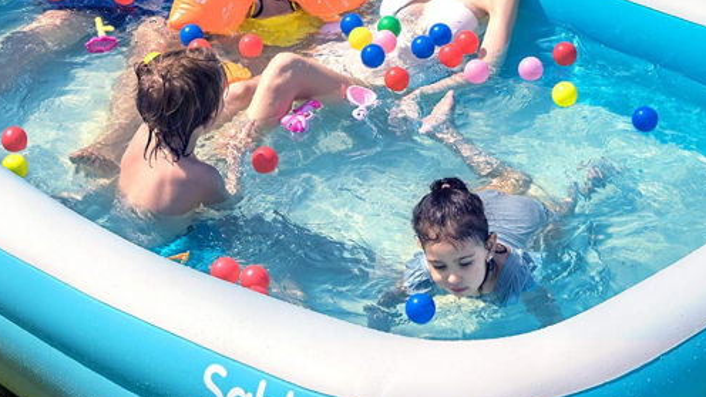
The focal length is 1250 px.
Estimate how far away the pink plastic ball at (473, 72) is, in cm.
422.7
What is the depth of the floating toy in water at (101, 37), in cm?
462.1
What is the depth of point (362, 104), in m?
4.172
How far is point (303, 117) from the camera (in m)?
4.059
